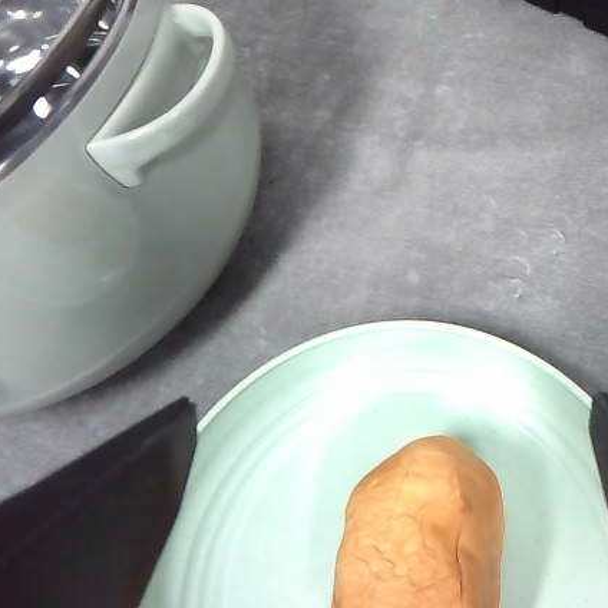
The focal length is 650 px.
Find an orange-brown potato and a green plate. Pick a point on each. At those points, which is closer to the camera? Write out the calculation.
Orange-brown potato: pixel (420, 547), depth ≈ 19.8 cm
Green plate: pixel (319, 415), depth ≈ 27.9 cm
Depths: 19.8 < 27.9
Answer: orange-brown potato
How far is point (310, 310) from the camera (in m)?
0.316
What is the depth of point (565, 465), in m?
0.247
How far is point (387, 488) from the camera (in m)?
0.212
